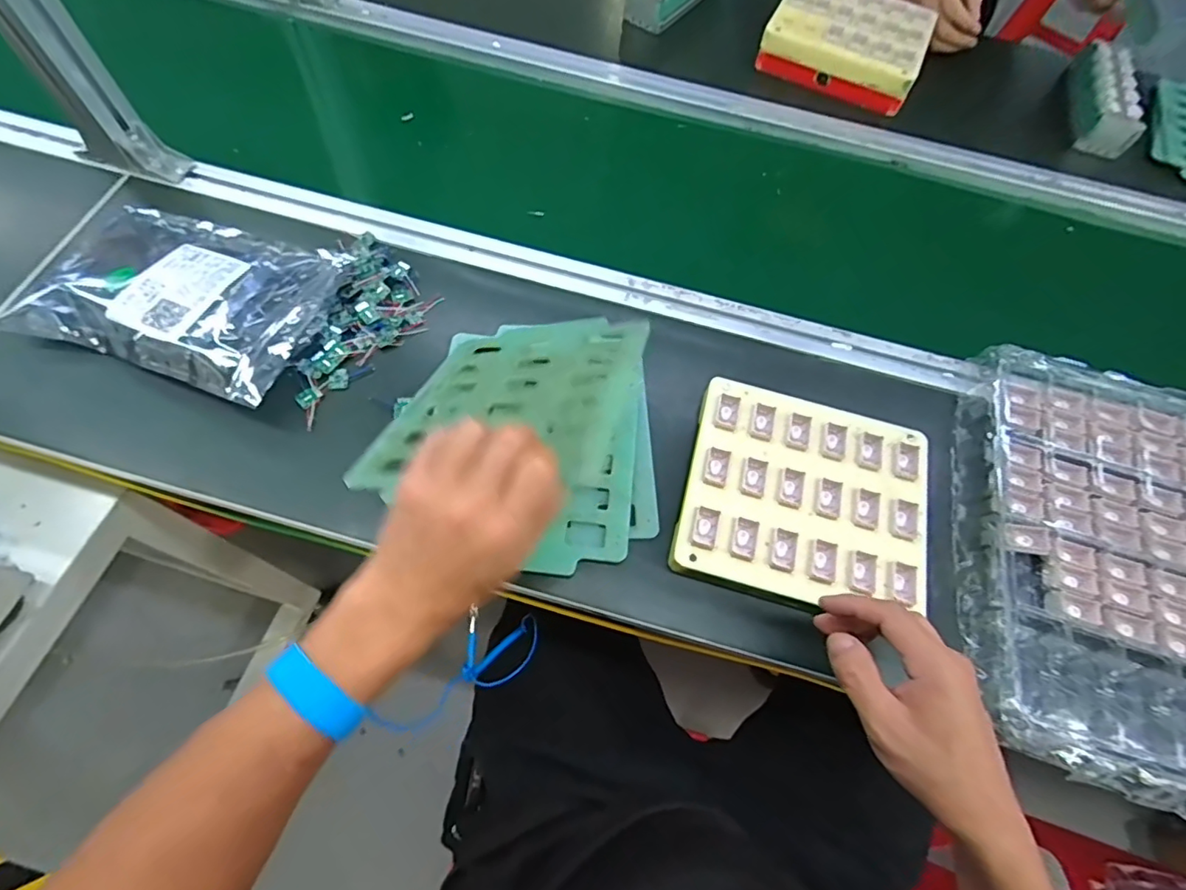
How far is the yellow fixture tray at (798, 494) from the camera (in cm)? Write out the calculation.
Opposite edges: (688, 473), (927, 532)
Real span ≈ 20.5 cm
Span in pixels = √((927 − 688)² + (532 − 473)²) = 246 px
Focal length ≈ 560 px
Distance from the camera = focal length × real span ÷ span in pixels = 560 × 20.5 ÷ 246 = 46.7 cm
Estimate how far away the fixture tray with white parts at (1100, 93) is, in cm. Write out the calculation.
Opposite edges: (1095, 41), (1112, 159)
Real span ≈ 16.1 cm
Span in pixels = √((1112 − 1095)² + (159 − 41)²) = 119 px
Distance from the camera = focal length × real span ÷ span in pixels = 560 × 16.1 ÷ 119 = 75.8 cm
